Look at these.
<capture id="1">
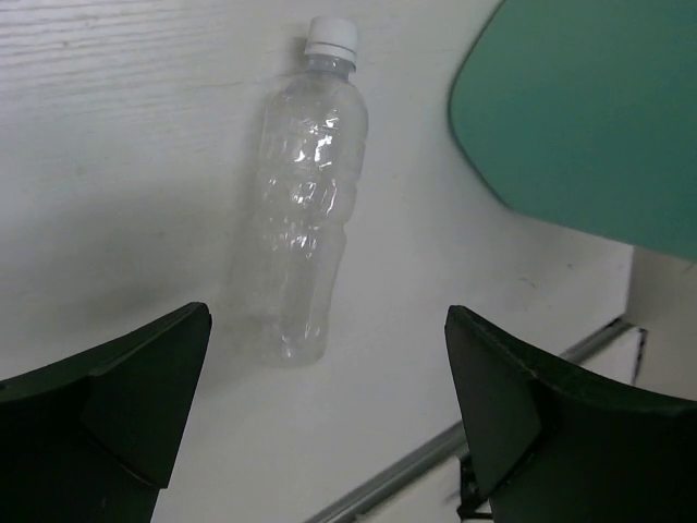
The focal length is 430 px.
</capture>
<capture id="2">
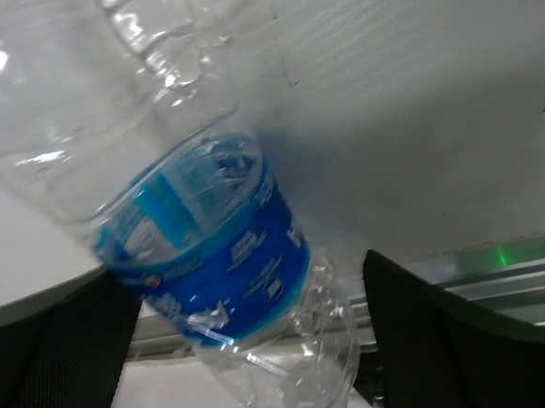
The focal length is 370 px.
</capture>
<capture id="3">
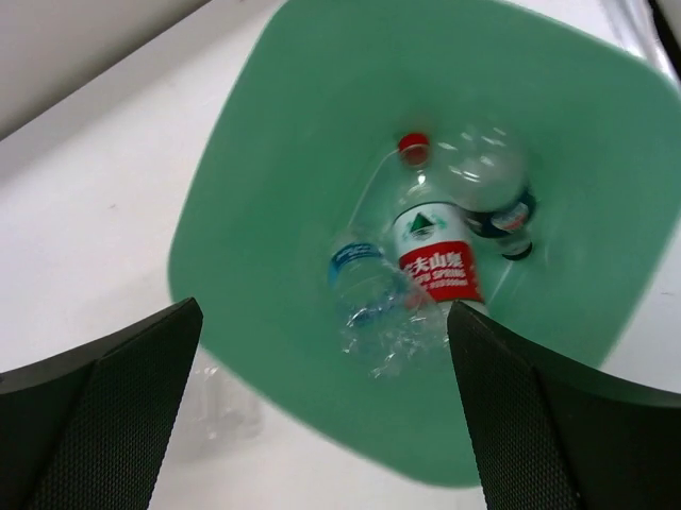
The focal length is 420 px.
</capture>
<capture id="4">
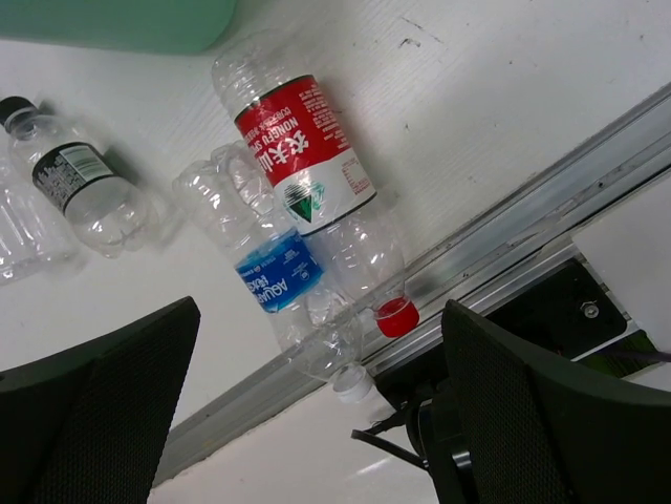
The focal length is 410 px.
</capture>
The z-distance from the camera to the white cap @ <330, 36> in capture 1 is 24cm.
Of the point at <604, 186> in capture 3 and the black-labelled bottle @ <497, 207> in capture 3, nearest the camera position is the point at <604, 186> in capture 3.
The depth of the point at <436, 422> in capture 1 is 47cm.
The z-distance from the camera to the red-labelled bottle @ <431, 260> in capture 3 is 33cm.
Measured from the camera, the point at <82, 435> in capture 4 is 8cm away.
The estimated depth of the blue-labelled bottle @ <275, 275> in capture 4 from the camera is 30cm.
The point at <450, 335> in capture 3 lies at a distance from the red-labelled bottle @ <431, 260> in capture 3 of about 18cm.
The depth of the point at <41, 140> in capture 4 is 33cm.
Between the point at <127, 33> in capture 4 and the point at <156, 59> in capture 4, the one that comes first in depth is the point at <127, 33> in capture 4.
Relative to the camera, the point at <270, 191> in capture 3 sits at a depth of 29cm.
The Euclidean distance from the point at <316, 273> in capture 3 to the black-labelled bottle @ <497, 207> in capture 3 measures 16cm.
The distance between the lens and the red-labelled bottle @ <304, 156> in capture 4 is 26cm.
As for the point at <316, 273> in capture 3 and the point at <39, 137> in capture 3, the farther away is the point at <39, 137> in capture 3.
